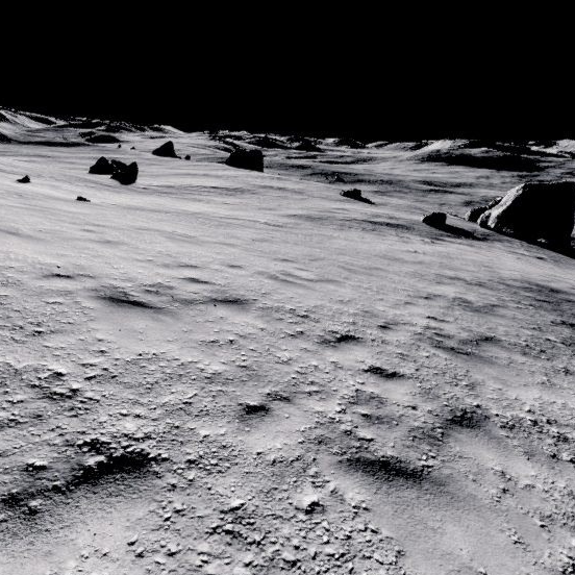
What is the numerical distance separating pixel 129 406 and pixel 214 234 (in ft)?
34.9

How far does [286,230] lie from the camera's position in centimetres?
1876

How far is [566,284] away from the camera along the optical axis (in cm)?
1760

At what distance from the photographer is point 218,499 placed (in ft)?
7.61

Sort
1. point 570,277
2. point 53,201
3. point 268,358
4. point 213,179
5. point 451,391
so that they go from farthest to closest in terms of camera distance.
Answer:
point 213,179, point 570,277, point 53,201, point 451,391, point 268,358

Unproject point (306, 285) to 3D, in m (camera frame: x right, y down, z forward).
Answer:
(0.49, -0.03, 8.57)

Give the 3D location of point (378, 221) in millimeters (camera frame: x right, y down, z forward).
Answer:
(7981, -5747, 29851)

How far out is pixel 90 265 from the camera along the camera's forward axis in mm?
6284

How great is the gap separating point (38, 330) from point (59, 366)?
80cm

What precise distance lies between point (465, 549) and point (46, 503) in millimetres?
2991

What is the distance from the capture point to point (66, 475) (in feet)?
7.17

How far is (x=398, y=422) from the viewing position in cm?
385

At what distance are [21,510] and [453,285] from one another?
526 inches

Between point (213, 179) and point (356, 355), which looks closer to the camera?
point (356, 355)

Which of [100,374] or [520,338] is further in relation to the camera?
[520,338]

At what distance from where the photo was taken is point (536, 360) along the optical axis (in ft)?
23.4

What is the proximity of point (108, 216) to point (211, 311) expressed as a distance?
9.15 m

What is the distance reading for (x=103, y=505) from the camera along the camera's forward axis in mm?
2065

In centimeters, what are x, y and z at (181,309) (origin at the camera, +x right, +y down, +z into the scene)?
(-170, 37, 531)

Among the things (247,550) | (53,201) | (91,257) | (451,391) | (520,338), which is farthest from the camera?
(53,201)

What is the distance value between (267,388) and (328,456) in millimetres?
1089

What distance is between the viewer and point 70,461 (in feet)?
7.51

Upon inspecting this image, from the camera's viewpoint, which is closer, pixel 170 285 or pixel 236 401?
pixel 236 401
